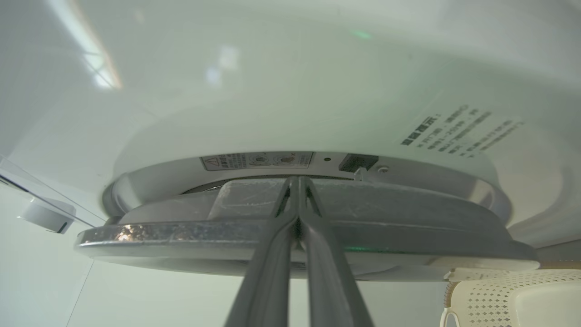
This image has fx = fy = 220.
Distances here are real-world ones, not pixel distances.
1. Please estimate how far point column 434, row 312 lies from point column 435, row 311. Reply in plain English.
Straight line: 0.4 centimetres.
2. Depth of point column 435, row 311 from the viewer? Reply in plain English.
About 54.8 centimetres.
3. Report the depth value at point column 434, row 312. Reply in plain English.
Its depth is about 54.9 centimetres.
